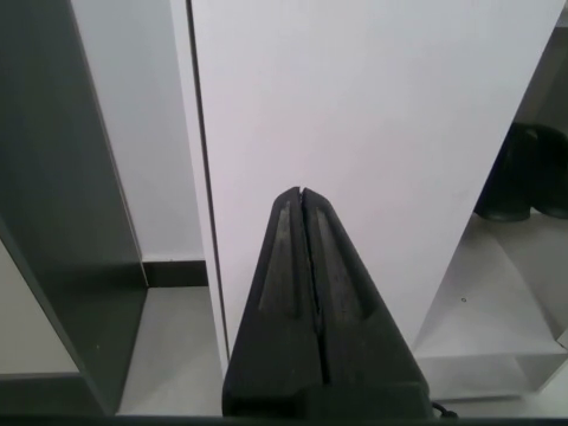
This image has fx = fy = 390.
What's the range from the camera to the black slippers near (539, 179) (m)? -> 0.421 m, roughly.
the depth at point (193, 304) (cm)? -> I'd say 66.2 cm.
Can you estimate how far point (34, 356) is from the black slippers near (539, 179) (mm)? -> I get 582 mm.
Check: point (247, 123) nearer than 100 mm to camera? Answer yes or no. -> No
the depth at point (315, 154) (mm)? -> Looks like 279 mm.
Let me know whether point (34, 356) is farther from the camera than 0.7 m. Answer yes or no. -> No
